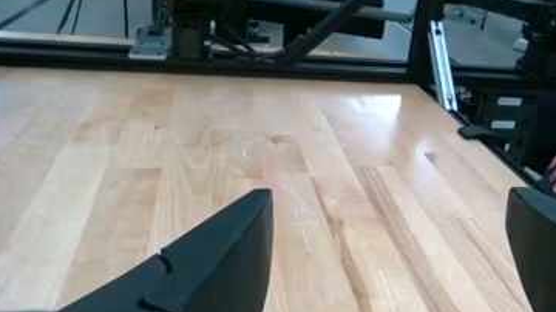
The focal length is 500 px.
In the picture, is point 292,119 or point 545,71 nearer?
point 292,119

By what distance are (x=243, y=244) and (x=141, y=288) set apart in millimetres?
20

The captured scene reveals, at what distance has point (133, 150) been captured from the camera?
518mm

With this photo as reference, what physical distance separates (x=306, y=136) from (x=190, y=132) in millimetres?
128

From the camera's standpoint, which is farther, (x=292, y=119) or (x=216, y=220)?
(x=292, y=119)

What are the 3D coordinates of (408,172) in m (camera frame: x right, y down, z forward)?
(0.137, 0.017, 0.513)

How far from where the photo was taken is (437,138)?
599mm

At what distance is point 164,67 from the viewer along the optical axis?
73.4 cm

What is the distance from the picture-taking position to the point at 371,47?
961 millimetres

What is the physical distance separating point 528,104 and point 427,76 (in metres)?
0.22

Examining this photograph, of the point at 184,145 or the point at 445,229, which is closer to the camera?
the point at 445,229

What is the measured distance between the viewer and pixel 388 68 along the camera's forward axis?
804 millimetres

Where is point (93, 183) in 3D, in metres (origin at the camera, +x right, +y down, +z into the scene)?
(-0.158, 0.022, 0.460)

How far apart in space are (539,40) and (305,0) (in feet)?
1.51

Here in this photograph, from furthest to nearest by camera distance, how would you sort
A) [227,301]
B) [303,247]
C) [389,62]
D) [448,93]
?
[389,62] > [448,93] > [303,247] > [227,301]

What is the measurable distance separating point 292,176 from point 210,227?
40.3cm

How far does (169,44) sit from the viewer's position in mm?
774

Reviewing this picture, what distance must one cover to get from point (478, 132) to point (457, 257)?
0.28m

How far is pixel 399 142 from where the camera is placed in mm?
580

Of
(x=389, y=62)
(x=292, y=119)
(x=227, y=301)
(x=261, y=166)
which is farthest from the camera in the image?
(x=389, y=62)

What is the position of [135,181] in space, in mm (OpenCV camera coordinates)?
(-124, 22, 465)

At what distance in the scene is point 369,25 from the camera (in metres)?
1.00

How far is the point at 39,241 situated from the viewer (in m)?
0.38
